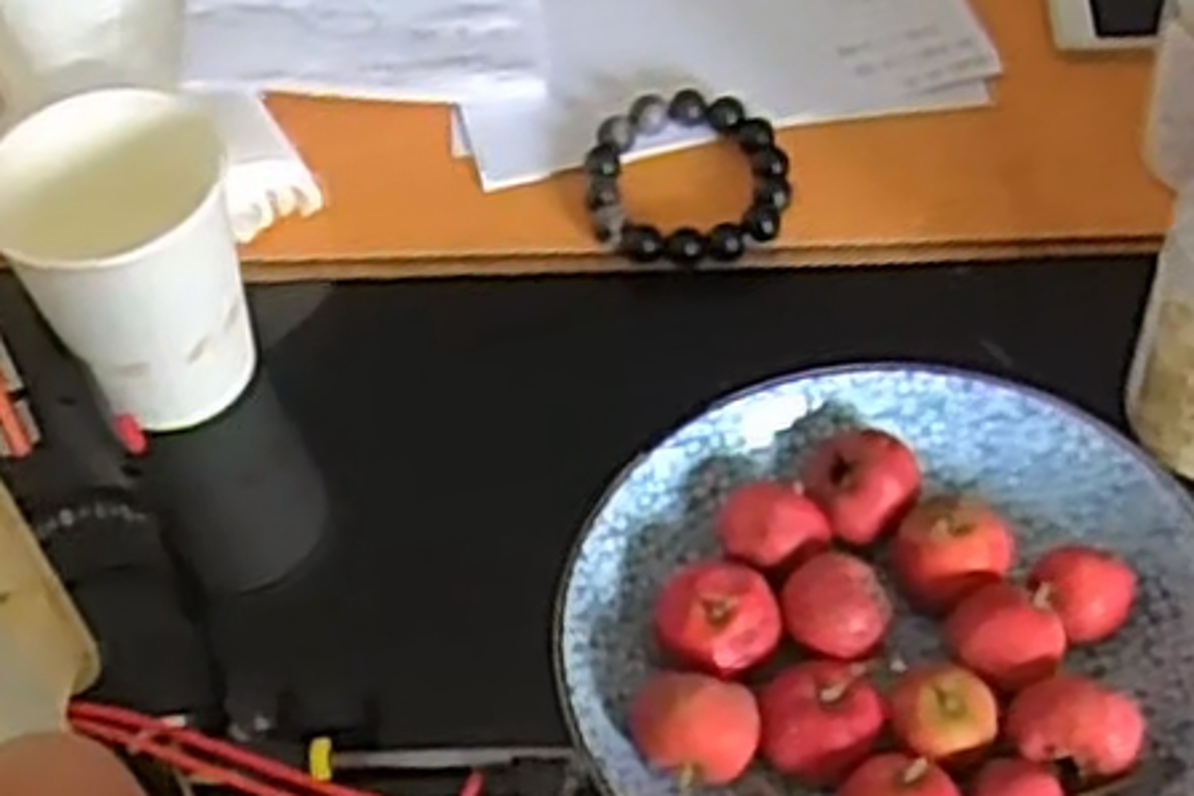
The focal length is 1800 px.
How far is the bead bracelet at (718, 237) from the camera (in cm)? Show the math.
Opposite edges: (584, 176), (791, 176)
True span ≈ 7.3 cm
Span in pixels = 791 − 584 = 207 px
Depth = focal length × true span / span in pixels = 1800 × 7.3 / 207 = 63.5 cm
